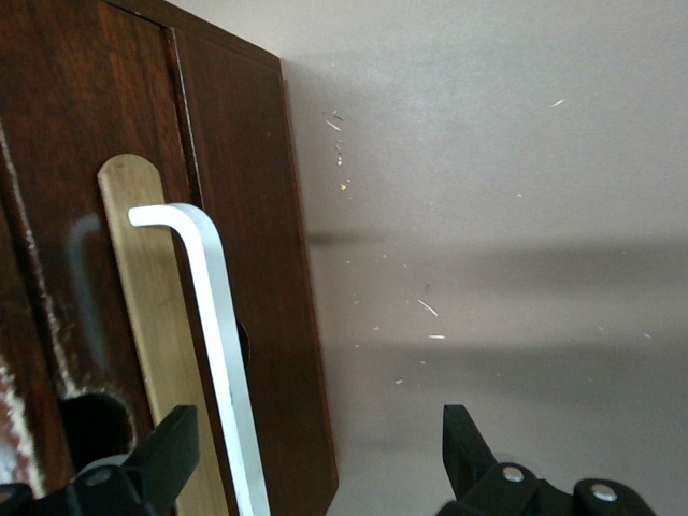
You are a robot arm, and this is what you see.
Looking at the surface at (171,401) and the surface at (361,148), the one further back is the surface at (361,148).
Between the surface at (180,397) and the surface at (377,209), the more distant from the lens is the surface at (377,209).
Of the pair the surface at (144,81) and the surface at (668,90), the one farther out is the surface at (668,90).
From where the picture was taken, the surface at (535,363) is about 28 centimeters away.
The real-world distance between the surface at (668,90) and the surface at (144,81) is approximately 26 centimeters.
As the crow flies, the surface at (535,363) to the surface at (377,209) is 15 centimeters.
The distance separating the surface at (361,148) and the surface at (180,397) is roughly 19 centimeters.
